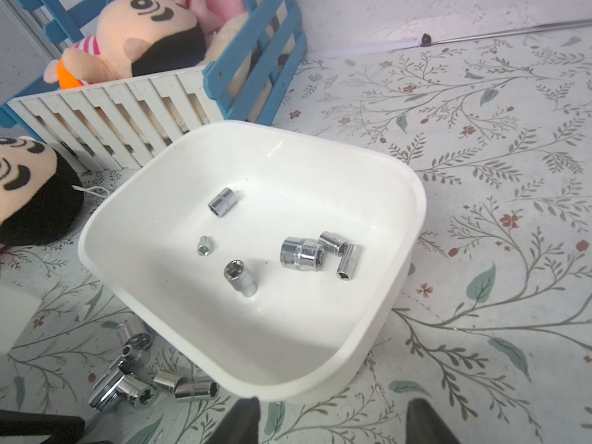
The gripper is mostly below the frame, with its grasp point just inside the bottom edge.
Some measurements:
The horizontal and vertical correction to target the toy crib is 11in left and 2in up.
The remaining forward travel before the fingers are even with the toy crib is 13in.
